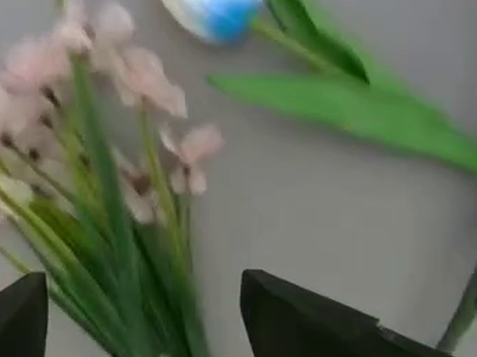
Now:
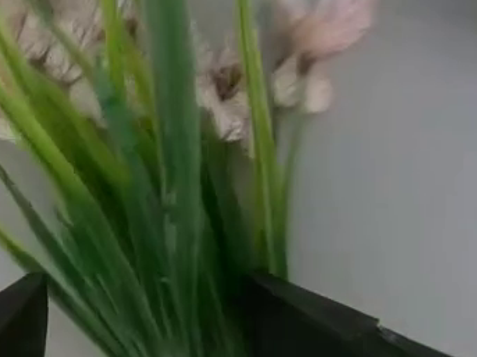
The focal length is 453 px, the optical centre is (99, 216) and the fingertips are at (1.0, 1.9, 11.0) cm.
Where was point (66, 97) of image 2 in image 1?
[53, 205]
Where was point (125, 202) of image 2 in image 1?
[97, 261]
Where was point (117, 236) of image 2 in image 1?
[95, 281]
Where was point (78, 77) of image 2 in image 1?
[57, 195]
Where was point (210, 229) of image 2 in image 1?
[148, 272]
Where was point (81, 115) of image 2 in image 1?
[64, 213]
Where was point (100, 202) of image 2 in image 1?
[82, 262]
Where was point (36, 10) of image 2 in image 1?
[29, 163]
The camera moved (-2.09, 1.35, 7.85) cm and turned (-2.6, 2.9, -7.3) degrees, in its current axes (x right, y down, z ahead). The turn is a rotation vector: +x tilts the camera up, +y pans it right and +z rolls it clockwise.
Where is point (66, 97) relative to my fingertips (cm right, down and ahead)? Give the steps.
Same point in image 1: (53, 205)
Lens distortion: small
Without the rotation = (53, 205) rotated by (2.6, -2.9, 7.3) degrees = (33, 177)
Parallax in y = 177 - 97 = 80 px
Pixels from centre = 177 - 216 = -39 px
Depth = (focal length * move down - pixels from centre * move ahead) / parallax = (453 * 1.35 - (-39) * 7.85) / 80 = (611.55 - (-306.15)) / 80 = 917.7 / 80 = 11.5 cm
Right of the camera = (x - centre x) * depth / focal length = (66 - 99) * 11.5 / 453 = -0.8 cm
Down from the camera = (y - centre y) * depth / focal length = (97 - 216) * 11.5 / 453 = -3.0 cm
From the fingertips = (right, down, depth) - fingertips = (-0.8, -3.0, 11.5) - (1.0, 1.9, 11.0) = (-1.8, -4.9, 0.5) cm
Would closing now pinch that exact spot? no
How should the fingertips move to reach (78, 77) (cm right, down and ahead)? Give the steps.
Same point in image 1: (57, 195)
Lens distortion: small
Without the rotation = (57, 195) rotated by (2.6, -2.9, 7.3) degrees = (38, 168)
Parallax in y = 168 - 77 = 91 px
Pixels from centre = 168 - 216 = -48 px
Depth = (focal length * move down - pixels from centre * move ahead) / parallax = (453 * 1.35 - (-48) * 7.85) / 91 = (611.55 - (-376.8)) / 91 = 988.35 / 91 = 10.9 cm
Right of the camera = (x - centre x) * depth / focal length = (78 - 99) * 10.9 / 453 = -0.5 cm
Down from the camera = (y - centre y) * depth / focal length = (77 - 216) * 10.9 / 453 = -3.3 cm
From the fingertips = (right, down, depth) - fingertips = (-0.5, -3.3, 10.9) - (1.0, 1.9, 11.0) = (-1.5, -5.2, -0.1) cm
Would closing now pinch that exact spot? no
